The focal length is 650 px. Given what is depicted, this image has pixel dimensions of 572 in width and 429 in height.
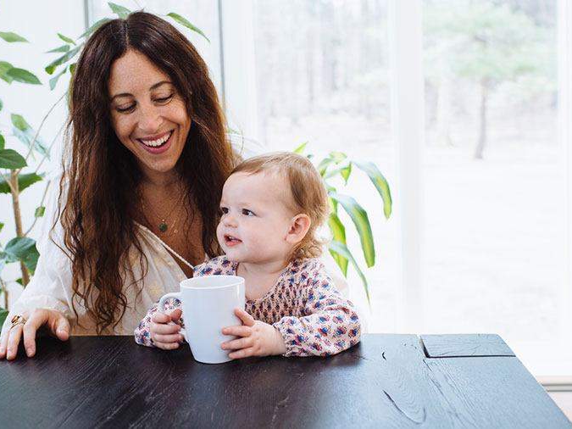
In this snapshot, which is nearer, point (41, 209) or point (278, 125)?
point (41, 209)

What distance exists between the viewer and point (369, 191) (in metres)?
2.54

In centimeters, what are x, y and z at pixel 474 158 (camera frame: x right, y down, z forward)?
(73, -22, 253)

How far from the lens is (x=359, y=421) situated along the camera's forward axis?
741 millimetres

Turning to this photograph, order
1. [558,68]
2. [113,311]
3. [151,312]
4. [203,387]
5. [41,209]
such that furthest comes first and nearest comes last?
[558,68] → [41,209] → [113,311] → [151,312] → [203,387]

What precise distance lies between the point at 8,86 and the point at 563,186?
2.10 m

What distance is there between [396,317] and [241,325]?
5.47ft

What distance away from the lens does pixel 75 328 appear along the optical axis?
1448 mm

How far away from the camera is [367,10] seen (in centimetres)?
246

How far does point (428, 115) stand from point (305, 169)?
1423 mm

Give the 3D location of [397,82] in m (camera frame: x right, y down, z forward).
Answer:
(0.40, -0.48, 2.38)

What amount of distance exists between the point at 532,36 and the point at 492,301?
1032 millimetres

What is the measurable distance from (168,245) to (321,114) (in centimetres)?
118

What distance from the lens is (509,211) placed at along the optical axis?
8.40ft

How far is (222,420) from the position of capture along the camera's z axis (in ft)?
2.43

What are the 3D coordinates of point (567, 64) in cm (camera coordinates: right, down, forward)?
(100, -54, 234)

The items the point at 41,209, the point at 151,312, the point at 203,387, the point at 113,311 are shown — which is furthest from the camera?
the point at 41,209

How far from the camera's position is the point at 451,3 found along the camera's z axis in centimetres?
243

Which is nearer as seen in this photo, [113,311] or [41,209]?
[113,311]

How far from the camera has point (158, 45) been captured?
1.40 m

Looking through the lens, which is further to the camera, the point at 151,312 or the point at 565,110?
the point at 565,110

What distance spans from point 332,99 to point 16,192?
1211 mm

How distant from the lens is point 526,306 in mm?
2600
